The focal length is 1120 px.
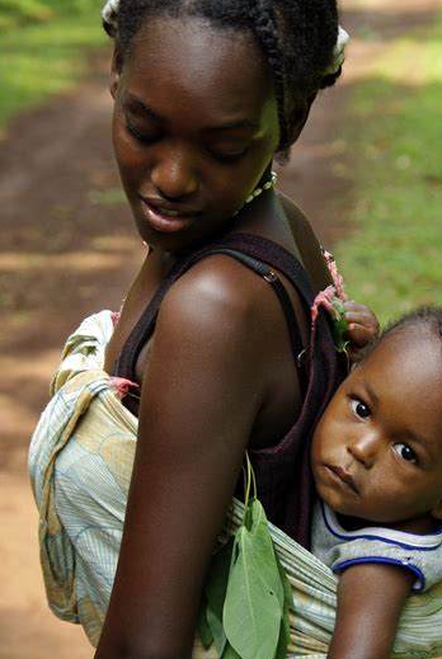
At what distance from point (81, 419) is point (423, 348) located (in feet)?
1.73

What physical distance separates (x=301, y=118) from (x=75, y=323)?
5078 mm

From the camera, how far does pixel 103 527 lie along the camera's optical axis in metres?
1.73

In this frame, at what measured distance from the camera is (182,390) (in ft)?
4.90

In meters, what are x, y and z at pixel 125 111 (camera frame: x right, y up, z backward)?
(-0.14, 0.31, -1.60)

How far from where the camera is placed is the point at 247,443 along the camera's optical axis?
5.15 feet

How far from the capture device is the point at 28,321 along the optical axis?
6729 millimetres

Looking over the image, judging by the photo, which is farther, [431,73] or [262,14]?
[431,73]

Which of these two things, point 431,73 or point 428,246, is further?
point 431,73

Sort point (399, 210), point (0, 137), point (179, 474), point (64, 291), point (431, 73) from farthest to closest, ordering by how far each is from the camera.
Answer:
1. point (431, 73)
2. point (0, 137)
3. point (399, 210)
4. point (64, 291)
5. point (179, 474)

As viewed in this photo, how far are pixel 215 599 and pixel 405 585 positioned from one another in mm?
282

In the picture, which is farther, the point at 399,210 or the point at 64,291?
the point at 399,210

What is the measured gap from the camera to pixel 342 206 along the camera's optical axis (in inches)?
352

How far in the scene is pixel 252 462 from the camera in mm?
1641

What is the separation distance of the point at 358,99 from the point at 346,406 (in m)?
11.5

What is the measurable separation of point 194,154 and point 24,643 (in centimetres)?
265

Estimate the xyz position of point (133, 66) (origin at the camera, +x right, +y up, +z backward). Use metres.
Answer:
(-0.12, 0.37, -1.58)

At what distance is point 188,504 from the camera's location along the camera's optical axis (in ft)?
5.01

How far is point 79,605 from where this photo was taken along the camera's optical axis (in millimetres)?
1905

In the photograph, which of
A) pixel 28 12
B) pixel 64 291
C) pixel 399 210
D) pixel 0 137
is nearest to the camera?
pixel 64 291

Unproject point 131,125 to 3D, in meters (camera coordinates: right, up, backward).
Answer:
(-0.13, 0.29, -1.60)

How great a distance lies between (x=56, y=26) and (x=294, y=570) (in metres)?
15.6

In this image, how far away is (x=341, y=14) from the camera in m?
1.80
